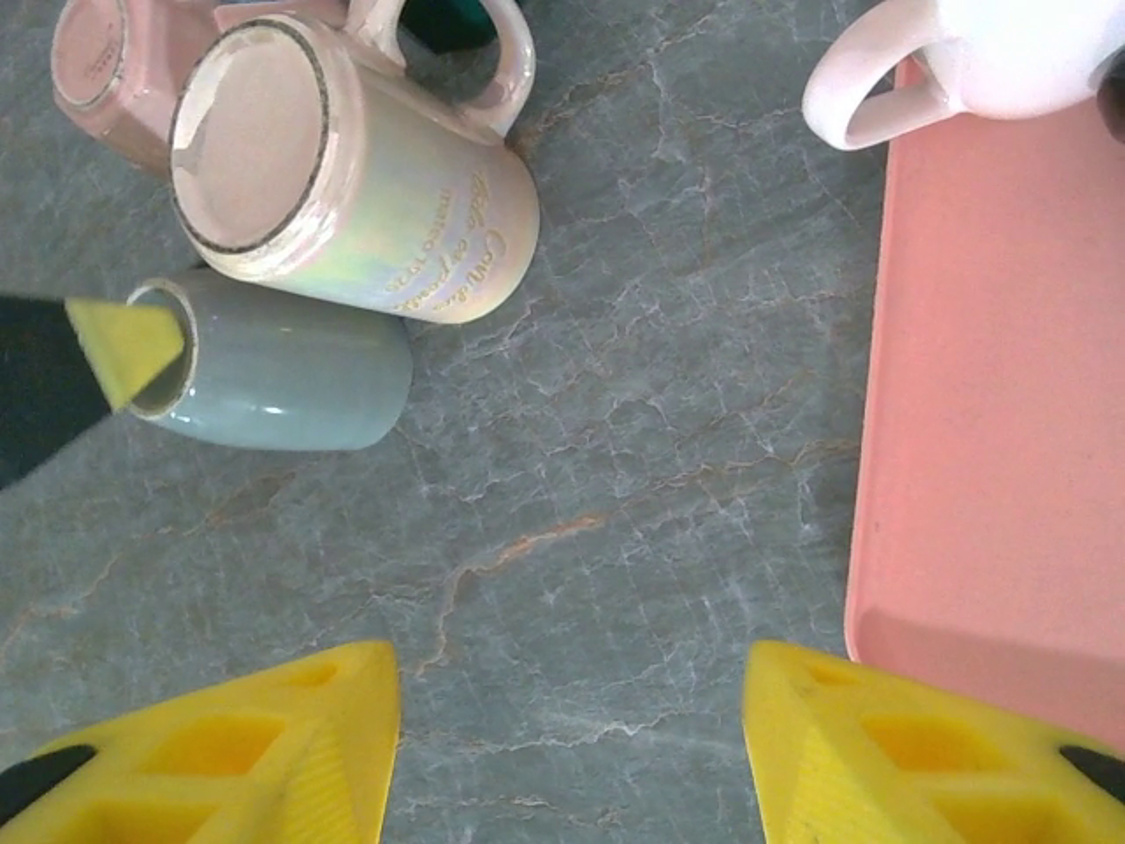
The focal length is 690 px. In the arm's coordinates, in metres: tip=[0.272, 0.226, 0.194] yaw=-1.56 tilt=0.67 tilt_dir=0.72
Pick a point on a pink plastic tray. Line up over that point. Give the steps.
Pink plastic tray: at (987, 581)
Going straight down, the gripper lands at: (795, 526)
Offset right in the picture: about 0.060 m
Offset up in the picture: about -0.015 m
Picture right, in the arm's axes = (cos(yaw), sin(yaw)) = (cos(-1.56), sin(-1.56)) = (0.011, -1.000)
Picture up, in the arm's axes = (-sin(yaw), cos(yaw)) = (1.000, 0.011)
Move = offset right * picture right + offset up * picture up = 0.060 * (0.011, -1.000) + (-0.015) * (1.000, 0.011) = (-0.014, -0.060) m
Target = tip + move = (0.272, 0.226) + (-0.014, -0.060) = (0.258, 0.166) m
Distance to move = sqrt((-0.014)^2 + (-0.060)^2) = 0.062 m
Already lined up (within 0.02 m)? 0.062 >= 0.02, so no
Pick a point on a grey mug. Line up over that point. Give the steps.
Grey mug: at (278, 370)
Going straight down, the gripper lands at: (795, 526)
Offset right in the picture: about -0.179 m
Offset up in the picture: about 0.060 m
Picture right, in the arm's axes = (cos(yaw), sin(yaw)) = (cos(-1.56), sin(-1.56)) = (0.011, -1.000)
Picture up, in the arm's axes = (-sin(yaw), cos(yaw)) = (1.000, 0.011)
Move = offset right * picture right + offset up * picture up = -0.179 * (0.011, -1.000) + 0.060 * (1.000, 0.011) = (0.058, 0.180) m
Target = tip + move = (0.272, 0.226) + (0.058, 0.180) = (0.330, 0.406) m
Distance to move = sqrt(0.058^2 + 0.180^2) = 0.189 m
Already lined up (within 0.02 m)? 0.189 >= 0.02, so no
